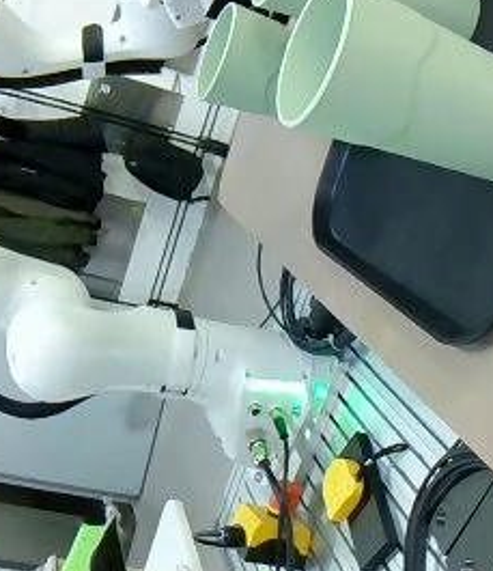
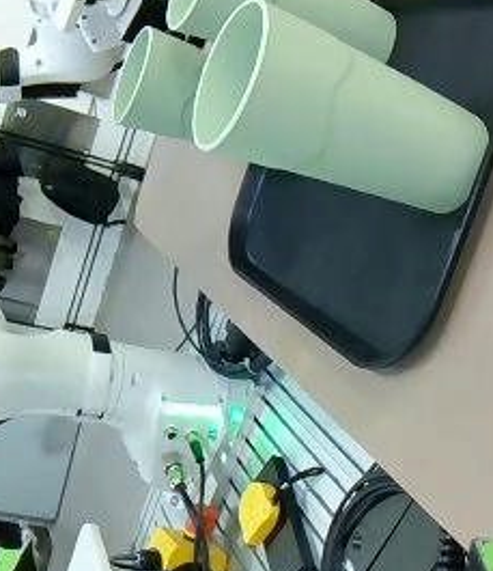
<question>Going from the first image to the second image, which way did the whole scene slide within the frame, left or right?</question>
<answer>left</answer>
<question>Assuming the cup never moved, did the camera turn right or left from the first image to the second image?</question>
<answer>right</answer>
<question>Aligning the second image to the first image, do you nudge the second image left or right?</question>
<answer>right</answer>
